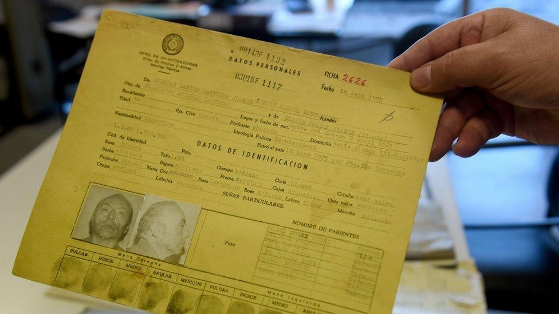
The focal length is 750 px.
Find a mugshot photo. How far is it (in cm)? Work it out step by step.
Position in the image: (164, 229)
Edge pixels: (138, 254), (192, 203)
Size in the image = sqrt((192 - 138)^2 + (254 - 203)^2) = 74 px
Actual size ≈ 4.8 cm
Depth = focal length * actual size / size in the image = 750 * 4.8 / 74 = 48.6 cm
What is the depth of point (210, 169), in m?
0.49
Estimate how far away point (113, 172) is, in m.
0.50
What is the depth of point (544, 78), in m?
0.51
